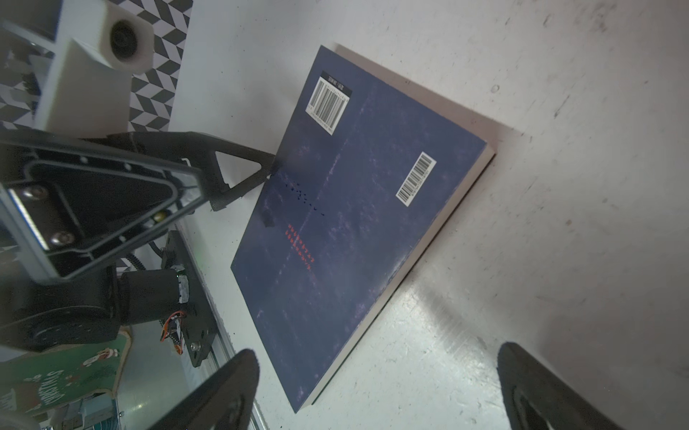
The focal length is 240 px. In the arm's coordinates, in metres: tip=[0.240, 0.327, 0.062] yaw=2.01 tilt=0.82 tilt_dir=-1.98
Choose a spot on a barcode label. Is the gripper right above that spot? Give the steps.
Barcode label: pixel (424, 163)
Where the gripper would land: (412, 326)
Gap right in the picture ≈ 0.016 m
Gap up in the picture ≈ 0.083 m
Picture right, in the arm's axes = (cos(yaw), sin(yaw)) = (cos(2.01), sin(2.01)) = (-0.425, 0.905)
Picture up, in the arm's axes = (-sin(yaw), cos(yaw)) = (-0.905, -0.425)
Move = gap right * picture right + gap up * picture up = 0.016 * (-0.425, 0.905) + 0.083 * (-0.905, -0.425) = (-0.082, -0.021) m
Target = tip + move = (0.240, 0.327) + (-0.082, -0.021) = (0.158, 0.306) m
Distance to move = sqrt((-0.082)^2 + (-0.021)^2) = 0.085 m
Lined up (within 0.02 m)? 0.085 >= 0.02, so no
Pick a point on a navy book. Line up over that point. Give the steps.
Navy book: pixel (376, 167)
Where the gripper would land: (412, 326)
Gap right in the picture ≈ -0.013 m
Gap up in the picture ≈ 0.087 m
Picture right, in the arm's axes = (cos(yaw), sin(yaw)) = (cos(2.01), sin(2.01)) = (-0.425, 0.905)
Picture up, in the arm's axes = (-sin(yaw), cos(yaw)) = (-0.905, -0.425)
Move = gap right * picture right + gap up * picture up = -0.013 * (-0.425, 0.905) + 0.087 * (-0.905, -0.425) = (-0.073, -0.049) m
Target = tip + move = (0.240, 0.327) + (-0.073, -0.049) = (0.167, 0.278) m
Distance to move = sqrt((-0.073)^2 + (-0.049)^2) = 0.088 m
Lined up before the move (within 0.02 m)? 0.088 >= 0.02, so no
